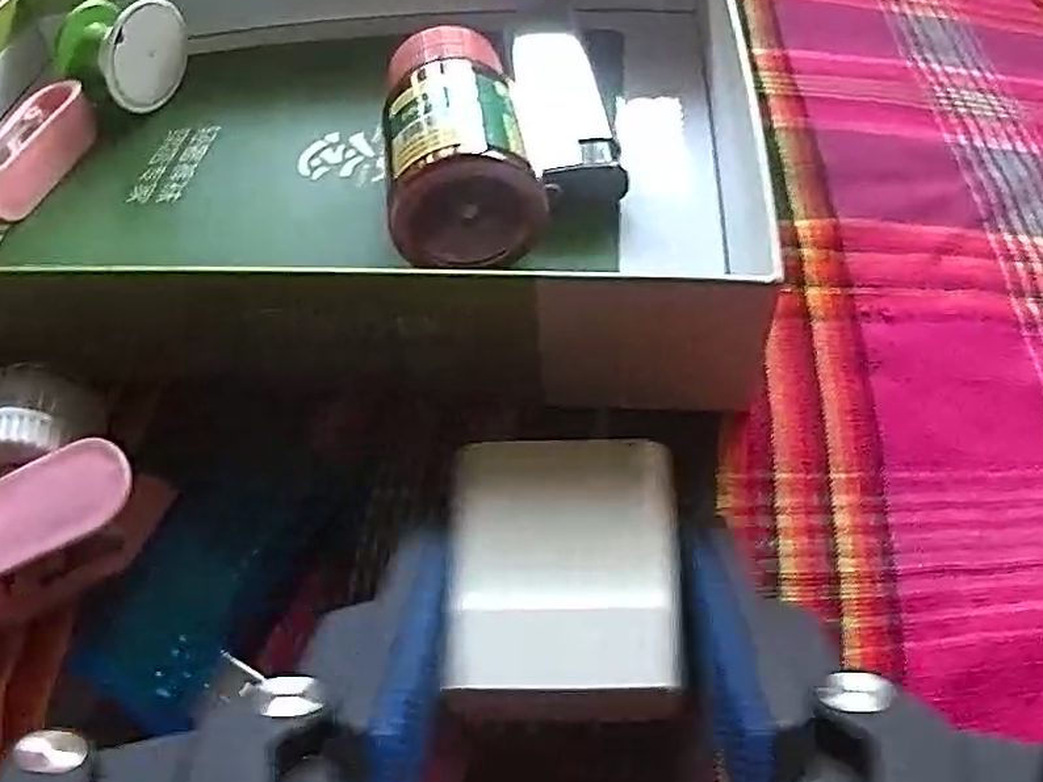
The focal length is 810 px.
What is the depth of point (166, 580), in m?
0.113
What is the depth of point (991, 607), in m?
0.118
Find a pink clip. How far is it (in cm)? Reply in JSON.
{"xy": [29, 147], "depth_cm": 18.4}
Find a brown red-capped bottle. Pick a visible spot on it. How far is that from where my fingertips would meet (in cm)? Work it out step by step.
Where the fingertips would meet: at (567, 561), depth ≈ 12.9 cm
Brown red-capped bottle: at (463, 158), depth ≈ 14.4 cm
Ahead = object depth - fingertip depth = 14.4 - 12.9 = 1.5 cm
Right of the fingertips ≈ -1.9 cm
Down from the fingertips ≈ -6.9 cm
Total distance = sqrt(ahead^2 + right^2 + down^2) = sqrt(1.5^2 + (-1.9)^2 + (-6.9)^2) = 7.3 cm
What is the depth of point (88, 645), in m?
0.107
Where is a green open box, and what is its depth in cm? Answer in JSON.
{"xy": [252, 318], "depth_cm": 13.1}
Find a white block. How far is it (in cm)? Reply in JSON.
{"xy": [566, 575], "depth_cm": 10.5}
